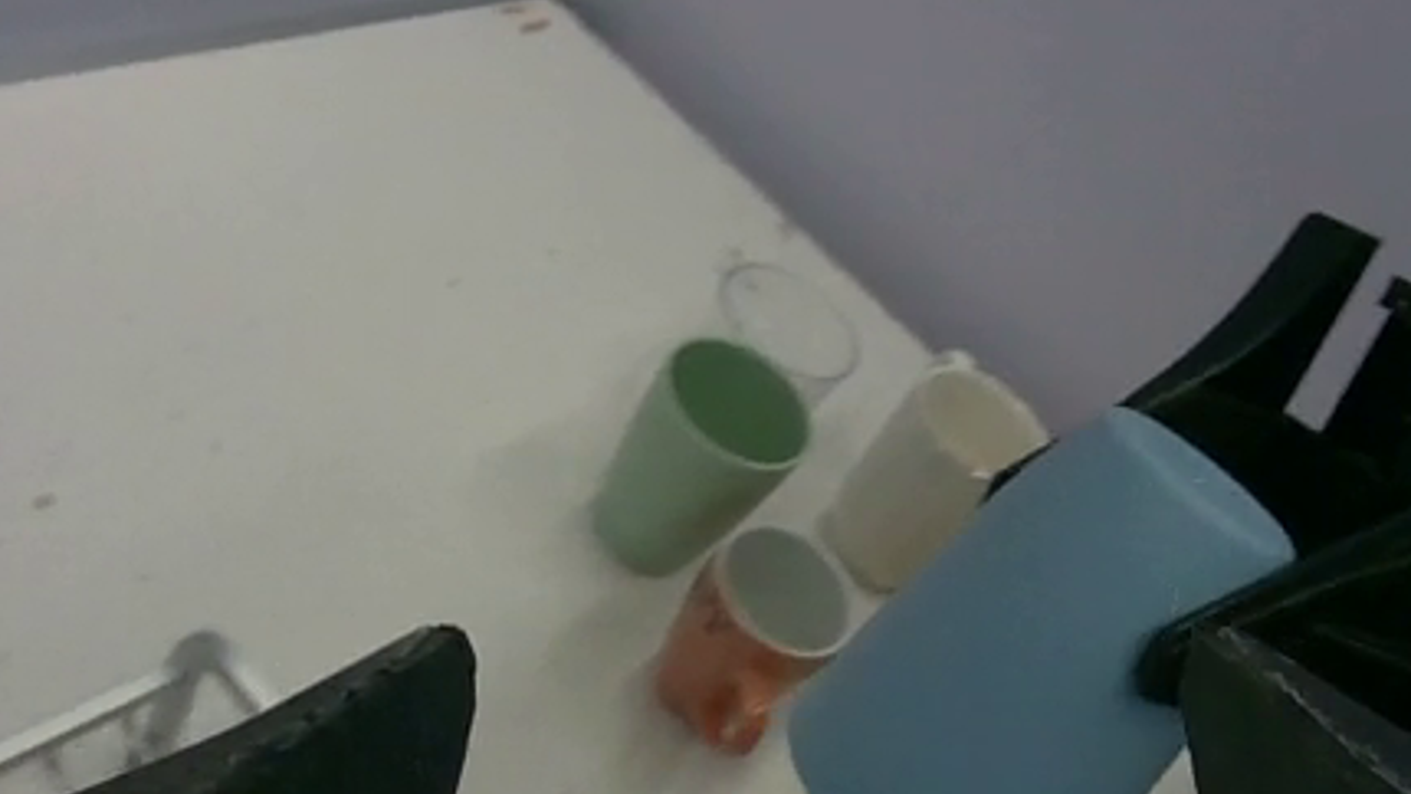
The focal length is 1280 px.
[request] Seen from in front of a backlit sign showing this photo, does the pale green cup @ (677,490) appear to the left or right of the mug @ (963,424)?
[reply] left
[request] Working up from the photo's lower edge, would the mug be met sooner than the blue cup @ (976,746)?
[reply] no
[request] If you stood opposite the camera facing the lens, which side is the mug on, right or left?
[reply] left
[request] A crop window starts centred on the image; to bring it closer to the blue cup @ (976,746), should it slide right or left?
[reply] right
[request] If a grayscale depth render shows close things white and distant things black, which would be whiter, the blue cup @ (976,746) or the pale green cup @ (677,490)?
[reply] the blue cup
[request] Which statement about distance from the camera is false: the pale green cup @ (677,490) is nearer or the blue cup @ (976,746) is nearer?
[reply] the pale green cup is nearer
